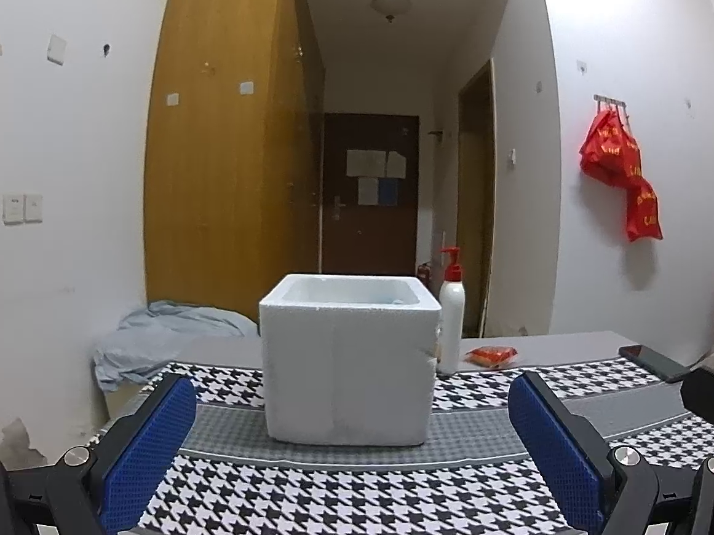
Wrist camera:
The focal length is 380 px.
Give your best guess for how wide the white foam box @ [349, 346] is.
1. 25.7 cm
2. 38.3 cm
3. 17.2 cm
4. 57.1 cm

3

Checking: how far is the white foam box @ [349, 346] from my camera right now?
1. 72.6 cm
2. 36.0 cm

2

